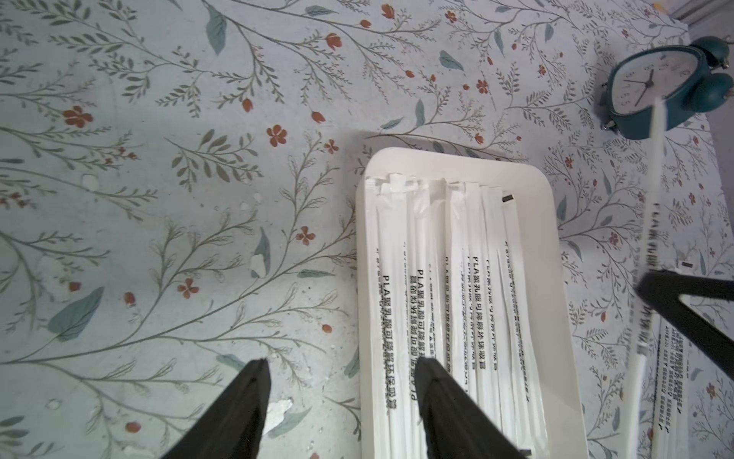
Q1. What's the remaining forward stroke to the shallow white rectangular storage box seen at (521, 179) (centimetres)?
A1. 17.0 centimetres

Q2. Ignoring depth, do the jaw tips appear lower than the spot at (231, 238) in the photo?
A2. yes

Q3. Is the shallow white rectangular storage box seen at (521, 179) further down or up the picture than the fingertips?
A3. up

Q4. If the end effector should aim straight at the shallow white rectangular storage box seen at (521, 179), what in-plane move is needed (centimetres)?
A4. 15.8 centimetres to the right, then 1.7 centimetres up

